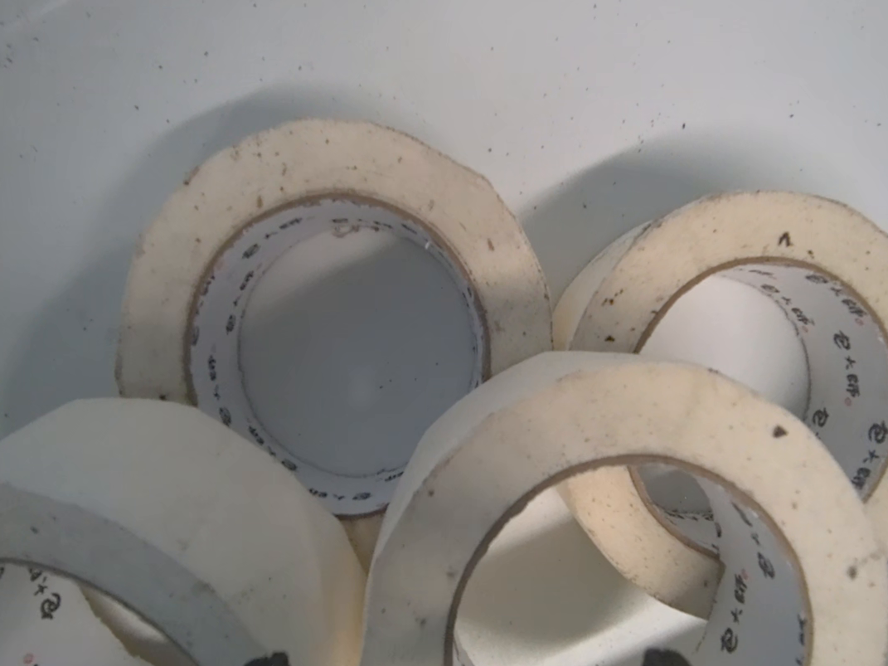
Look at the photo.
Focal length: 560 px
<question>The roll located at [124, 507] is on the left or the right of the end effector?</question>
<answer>left</answer>
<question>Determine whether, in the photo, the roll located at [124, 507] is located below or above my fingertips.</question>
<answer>above</answer>
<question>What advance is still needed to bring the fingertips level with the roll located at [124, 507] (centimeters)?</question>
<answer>1.9</answer>
